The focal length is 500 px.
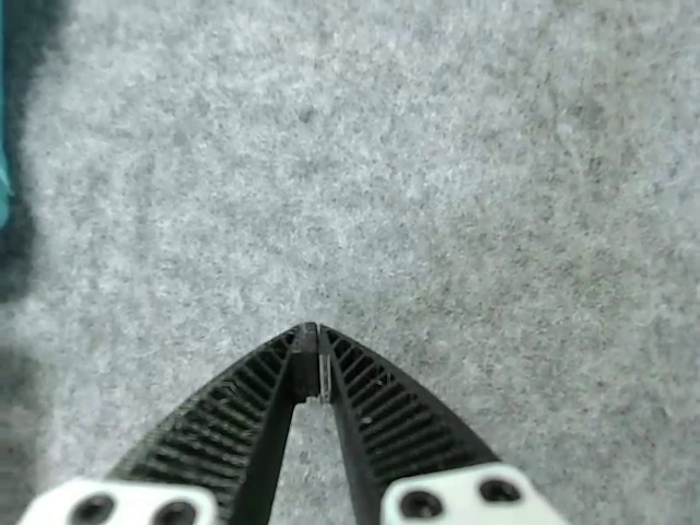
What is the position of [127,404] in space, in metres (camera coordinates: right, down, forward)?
(-0.056, 0.039, 0.133)

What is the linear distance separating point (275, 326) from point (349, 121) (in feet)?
0.189

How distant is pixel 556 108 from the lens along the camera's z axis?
13.2 centimetres

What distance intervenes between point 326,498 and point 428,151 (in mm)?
96

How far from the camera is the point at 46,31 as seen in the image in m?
0.130

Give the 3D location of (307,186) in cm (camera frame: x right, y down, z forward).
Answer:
(-0.8, -1.8, 13.2)

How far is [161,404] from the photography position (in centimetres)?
13.3

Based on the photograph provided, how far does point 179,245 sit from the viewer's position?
13.2 centimetres

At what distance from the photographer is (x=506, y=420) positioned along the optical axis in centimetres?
13.3

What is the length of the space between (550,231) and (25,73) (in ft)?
0.472

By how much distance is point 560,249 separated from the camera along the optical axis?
13.2cm

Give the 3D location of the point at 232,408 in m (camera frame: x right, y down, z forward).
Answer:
(-0.021, 0.030, 0.097)

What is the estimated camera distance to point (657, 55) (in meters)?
0.131

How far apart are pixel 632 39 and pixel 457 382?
0.332ft

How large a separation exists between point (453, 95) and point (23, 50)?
11.3cm

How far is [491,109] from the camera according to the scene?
13.2cm

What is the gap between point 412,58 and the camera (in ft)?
0.432

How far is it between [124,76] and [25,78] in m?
0.026
